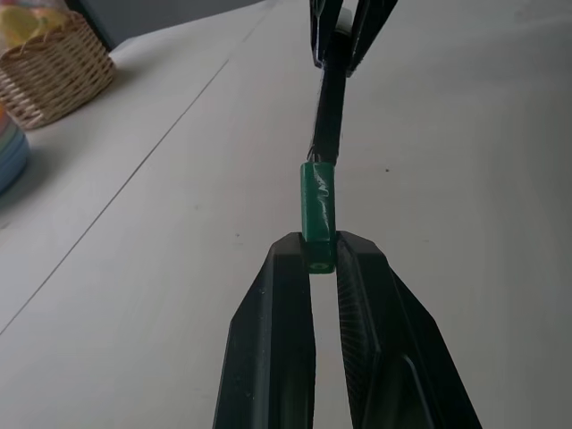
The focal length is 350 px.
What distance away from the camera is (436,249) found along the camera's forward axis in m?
0.168

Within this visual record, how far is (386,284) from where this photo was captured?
0.071 meters

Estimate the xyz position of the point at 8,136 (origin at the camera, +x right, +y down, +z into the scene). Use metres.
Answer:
(-0.290, -0.084, 0.363)

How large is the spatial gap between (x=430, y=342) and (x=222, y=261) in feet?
0.508

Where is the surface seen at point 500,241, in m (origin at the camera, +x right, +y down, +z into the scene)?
(0.099, 0.012, 0.160)

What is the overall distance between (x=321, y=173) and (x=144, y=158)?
26.8 cm

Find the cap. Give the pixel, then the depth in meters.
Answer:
(319,214), 0.102 meters

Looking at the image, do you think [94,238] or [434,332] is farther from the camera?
[94,238]

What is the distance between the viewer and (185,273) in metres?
0.206

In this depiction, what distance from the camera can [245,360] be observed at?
0.198ft

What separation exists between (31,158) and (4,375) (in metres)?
0.311

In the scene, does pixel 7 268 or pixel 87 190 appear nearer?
pixel 7 268

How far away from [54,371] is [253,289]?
17.7 cm

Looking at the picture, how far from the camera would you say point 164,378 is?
16.3cm

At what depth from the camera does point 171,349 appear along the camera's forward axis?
17.4 cm

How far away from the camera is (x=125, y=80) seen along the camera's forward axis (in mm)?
522

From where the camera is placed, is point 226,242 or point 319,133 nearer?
point 319,133

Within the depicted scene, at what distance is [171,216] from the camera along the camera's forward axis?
0.823ft
